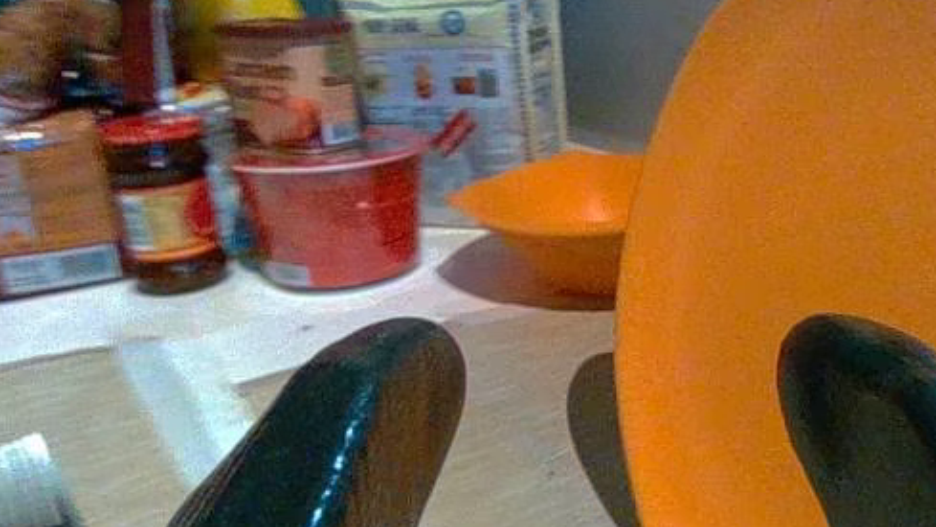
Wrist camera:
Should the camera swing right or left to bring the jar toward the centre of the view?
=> left
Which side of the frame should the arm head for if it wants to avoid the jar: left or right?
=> right
